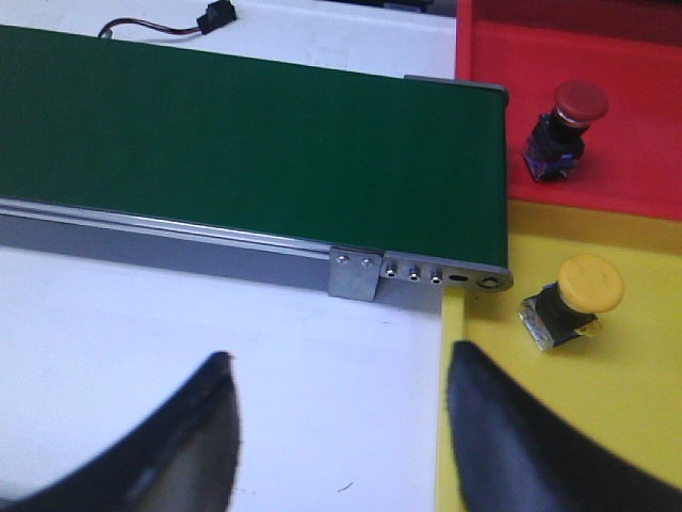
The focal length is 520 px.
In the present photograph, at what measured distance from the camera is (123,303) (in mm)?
376

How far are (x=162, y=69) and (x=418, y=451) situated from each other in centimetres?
32.1

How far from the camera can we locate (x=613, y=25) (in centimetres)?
52.1

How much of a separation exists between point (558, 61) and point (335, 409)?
0.396 metres

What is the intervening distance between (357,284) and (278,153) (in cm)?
10.5

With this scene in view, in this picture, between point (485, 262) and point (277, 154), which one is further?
point (277, 154)

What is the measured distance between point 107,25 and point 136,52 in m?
0.138

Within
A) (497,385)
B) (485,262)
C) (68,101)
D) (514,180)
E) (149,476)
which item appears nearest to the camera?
(149,476)

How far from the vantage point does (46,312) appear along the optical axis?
0.371 meters

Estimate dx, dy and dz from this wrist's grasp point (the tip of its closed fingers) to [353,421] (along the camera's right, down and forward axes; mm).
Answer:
(7, 84, 226)

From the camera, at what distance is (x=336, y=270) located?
34.8 cm

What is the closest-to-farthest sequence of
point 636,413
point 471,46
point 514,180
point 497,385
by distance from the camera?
1. point 497,385
2. point 636,413
3. point 514,180
4. point 471,46

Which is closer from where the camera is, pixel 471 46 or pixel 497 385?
pixel 497 385

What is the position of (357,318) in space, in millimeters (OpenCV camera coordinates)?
(14, 54, 378)

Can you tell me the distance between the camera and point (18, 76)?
15.06 inches

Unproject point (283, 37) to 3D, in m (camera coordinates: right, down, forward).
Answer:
(-0.052, -0.200, 0.513)

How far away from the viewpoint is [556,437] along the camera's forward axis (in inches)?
2.97

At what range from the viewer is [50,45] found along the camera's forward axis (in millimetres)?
397

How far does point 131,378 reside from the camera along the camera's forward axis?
350 mm

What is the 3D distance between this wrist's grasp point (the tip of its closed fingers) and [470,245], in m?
0.229

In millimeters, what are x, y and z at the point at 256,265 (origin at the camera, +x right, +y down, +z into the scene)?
(-61, 16, 396)

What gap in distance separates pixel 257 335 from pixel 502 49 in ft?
1.204

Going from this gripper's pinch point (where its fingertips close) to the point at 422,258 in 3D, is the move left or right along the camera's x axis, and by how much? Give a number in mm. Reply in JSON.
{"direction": "right", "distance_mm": 49}

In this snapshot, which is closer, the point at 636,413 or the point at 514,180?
the point at 636,413

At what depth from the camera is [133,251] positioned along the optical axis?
39.7 cm

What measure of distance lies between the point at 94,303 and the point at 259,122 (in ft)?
0.571

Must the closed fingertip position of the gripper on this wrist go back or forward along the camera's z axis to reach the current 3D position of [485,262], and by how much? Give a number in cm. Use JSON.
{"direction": "forward", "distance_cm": 20.7}
